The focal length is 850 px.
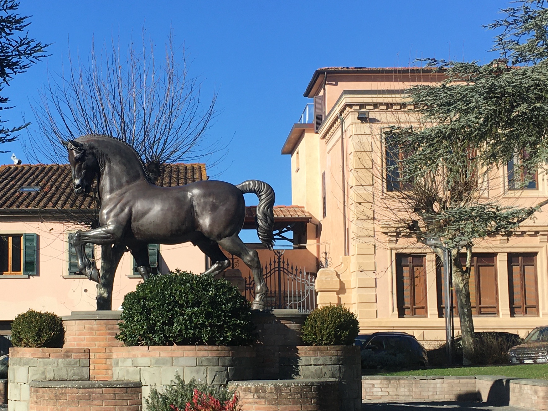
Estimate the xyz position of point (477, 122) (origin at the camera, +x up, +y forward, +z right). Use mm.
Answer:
(1531, 16520, 3762)

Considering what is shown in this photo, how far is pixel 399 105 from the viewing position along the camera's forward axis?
31207 millimetres

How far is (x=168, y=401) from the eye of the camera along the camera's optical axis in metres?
7.60

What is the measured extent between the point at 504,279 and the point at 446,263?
21.5 ft

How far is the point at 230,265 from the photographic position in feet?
44.0

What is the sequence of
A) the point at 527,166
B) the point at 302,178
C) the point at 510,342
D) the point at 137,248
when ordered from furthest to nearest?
the point at 302,178, the point at 510,342, the point at 527,166, the point at 137,248

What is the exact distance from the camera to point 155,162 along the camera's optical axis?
23.5m

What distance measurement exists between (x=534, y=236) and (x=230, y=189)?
73.7 feet

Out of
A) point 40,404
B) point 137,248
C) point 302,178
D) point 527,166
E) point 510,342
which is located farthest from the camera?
point 302,178

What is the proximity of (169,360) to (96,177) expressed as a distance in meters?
3.14

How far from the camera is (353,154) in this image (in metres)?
32.0

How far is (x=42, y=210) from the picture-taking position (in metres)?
31.3

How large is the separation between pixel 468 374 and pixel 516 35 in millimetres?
7968

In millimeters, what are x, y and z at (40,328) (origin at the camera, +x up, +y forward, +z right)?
(-1816, 12273, -3464)

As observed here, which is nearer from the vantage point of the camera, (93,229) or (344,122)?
(93,229)

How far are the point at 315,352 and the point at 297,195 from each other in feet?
104

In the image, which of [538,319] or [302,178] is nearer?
[538,319]

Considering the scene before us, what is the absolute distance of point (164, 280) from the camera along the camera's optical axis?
11.4 m

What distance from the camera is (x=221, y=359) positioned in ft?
36.1

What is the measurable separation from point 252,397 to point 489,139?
28.5 ft

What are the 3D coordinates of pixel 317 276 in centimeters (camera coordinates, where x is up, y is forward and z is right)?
(-270, 3231, 158)

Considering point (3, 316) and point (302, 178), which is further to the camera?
point (302, 178)

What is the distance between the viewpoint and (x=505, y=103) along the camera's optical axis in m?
16.6
